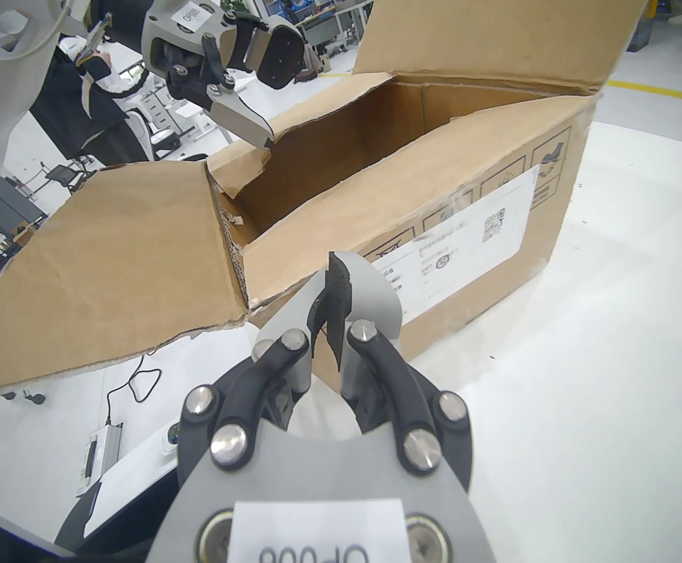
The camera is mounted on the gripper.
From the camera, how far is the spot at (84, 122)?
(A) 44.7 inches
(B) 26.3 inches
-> A
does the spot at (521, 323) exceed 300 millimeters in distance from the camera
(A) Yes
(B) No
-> B
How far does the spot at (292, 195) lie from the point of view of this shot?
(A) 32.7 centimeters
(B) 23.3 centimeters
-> A
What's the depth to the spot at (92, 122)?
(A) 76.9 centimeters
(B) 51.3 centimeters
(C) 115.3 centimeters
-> C
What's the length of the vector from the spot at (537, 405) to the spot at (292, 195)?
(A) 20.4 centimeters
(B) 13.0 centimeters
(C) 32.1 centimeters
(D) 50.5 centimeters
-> C
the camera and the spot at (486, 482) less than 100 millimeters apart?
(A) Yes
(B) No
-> B
